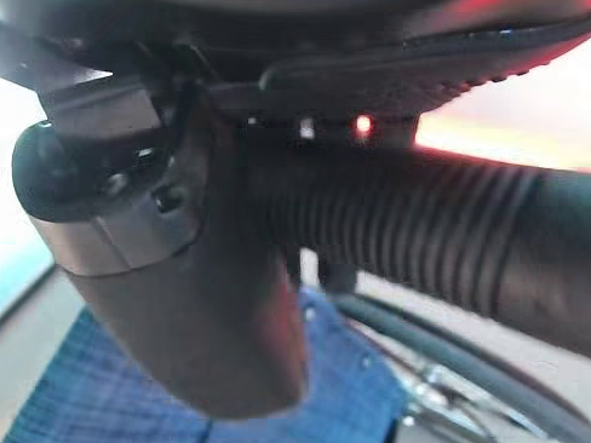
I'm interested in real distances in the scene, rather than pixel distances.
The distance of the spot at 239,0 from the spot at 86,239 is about 4.9 cm.
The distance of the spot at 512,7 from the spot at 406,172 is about 2.9 cm.
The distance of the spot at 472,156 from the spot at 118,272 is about 7.3 cm.
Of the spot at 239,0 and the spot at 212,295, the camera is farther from the spot at 212,295.
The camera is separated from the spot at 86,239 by 6.8 cm.
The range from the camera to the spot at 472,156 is 7.1 cm.
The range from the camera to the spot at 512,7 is 5.3 cm.
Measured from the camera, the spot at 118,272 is 7.3 cm away.
